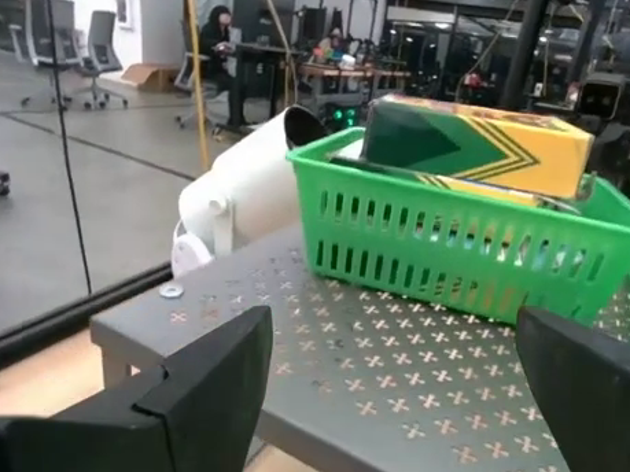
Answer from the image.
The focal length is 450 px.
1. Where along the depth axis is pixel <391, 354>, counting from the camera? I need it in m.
Pixel <391, 354> sits about 0.166 m away.
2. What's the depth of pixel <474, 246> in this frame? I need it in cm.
Roughly 17.6 cm.
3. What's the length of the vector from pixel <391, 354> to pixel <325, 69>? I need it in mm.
About 5155 mm, straight-line.
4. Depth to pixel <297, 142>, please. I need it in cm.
It's about 46.8 cm away.
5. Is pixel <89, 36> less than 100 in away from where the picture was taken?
no
